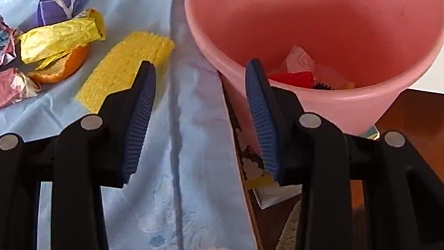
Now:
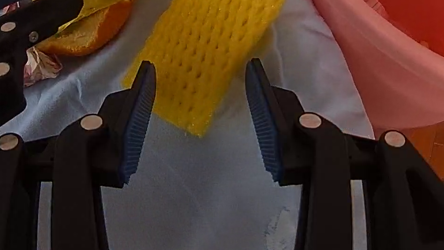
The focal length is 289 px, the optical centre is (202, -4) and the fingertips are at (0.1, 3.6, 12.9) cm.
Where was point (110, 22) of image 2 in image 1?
[73, 60]
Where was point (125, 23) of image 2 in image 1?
[82, 62]
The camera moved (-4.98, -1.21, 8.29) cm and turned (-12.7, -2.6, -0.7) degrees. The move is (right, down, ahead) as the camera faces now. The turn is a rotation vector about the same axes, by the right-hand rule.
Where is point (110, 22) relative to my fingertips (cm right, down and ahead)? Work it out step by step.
In image 1: (73, 60)
Lens distortion: too large to triangulate
Depth by eye: about 15.8 cm
Right of the camera: about -5.2 cm
Down from the camera: about 1.5 cm
Offset = (right, down, depth) - fingertips = (-5.2, 1.5, 15.8) - (0.1, 3.6, 12.9) = (-5.3, -2.1, 2.9) cm
If I closed now, would that point be between the fingertips? no
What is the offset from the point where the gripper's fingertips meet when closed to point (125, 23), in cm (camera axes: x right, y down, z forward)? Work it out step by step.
In image 1: (82, 62)
Lens distortion: too large to triangulate
Depth by eye: about 16.5 cm
Right of the camera = (x - centre x) * depth / focal length = (125 - 202) * 16.5 / 289 = -4.4 cm
Down from the camera = (y - centre y) * depth / focal length = (23 - (-4)) * 16.5 / 289 = 1.5 cm
Offset = (right, down, depth) - fingertips = (-4.4, 1.5, 16.5) - (0.1, 3.6, 12.9) = (-4.5, -2.1, 3.6) cm
If I closed now, would that point be between the fingertips? no
